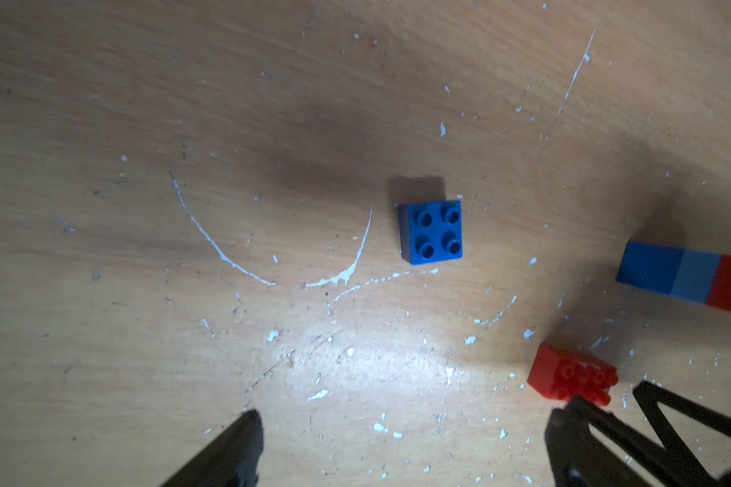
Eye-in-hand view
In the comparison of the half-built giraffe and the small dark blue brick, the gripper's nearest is the small dark blue brick.
